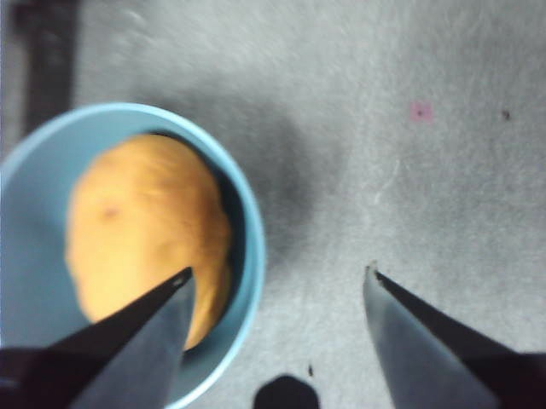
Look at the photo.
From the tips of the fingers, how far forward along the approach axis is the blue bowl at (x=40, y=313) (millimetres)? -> The blue bowl at (x=40, y=313) is 28 mm ahead.
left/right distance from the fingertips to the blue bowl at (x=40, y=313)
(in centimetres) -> 10.7 cm left or so.
